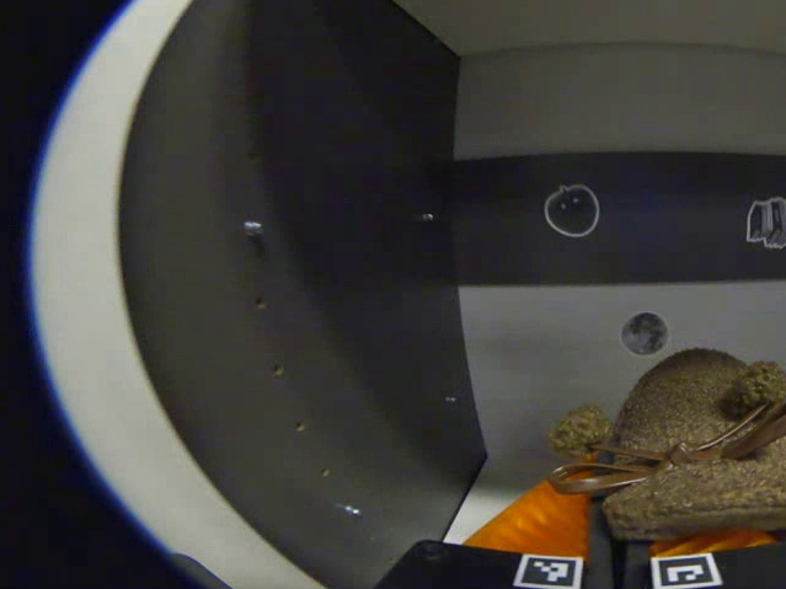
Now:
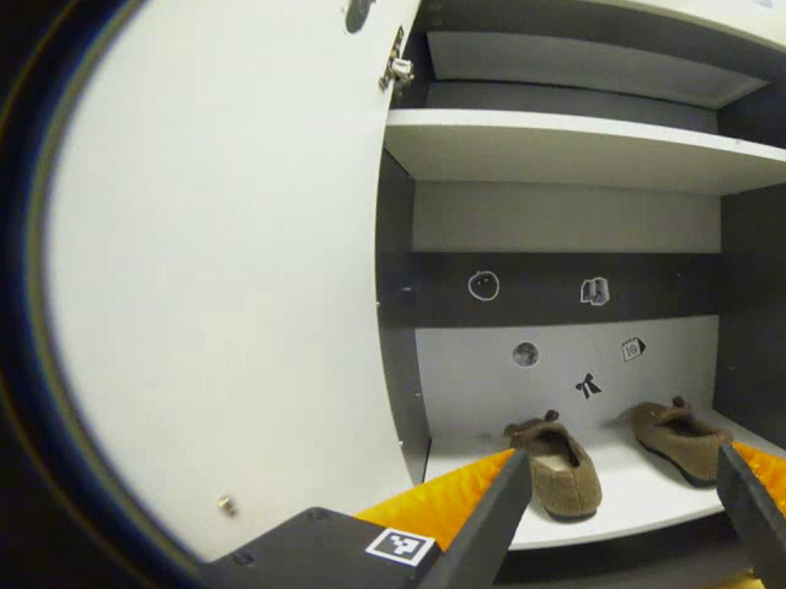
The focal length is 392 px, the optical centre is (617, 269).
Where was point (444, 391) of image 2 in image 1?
[506, 395]
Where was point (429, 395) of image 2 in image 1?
[482, 400]
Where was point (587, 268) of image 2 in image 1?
[755, 184]
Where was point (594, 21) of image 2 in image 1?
out of view
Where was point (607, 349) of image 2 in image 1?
[784, 326]
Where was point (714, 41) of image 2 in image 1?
out of view
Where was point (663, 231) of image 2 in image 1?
out of view
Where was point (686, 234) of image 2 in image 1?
out of view
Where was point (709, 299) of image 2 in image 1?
out of view
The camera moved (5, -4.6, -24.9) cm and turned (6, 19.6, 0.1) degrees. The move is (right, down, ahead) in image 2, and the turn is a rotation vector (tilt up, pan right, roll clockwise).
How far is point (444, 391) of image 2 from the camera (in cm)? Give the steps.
In image 1: (506, 395)
Lens distortion: too large to triangulate
Depth by eye: about 51.8 cm
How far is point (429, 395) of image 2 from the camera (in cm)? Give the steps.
In image 1: (482, 400)
Lens distortion: too large to triangulate
Depth by eye: about 51.2 cm
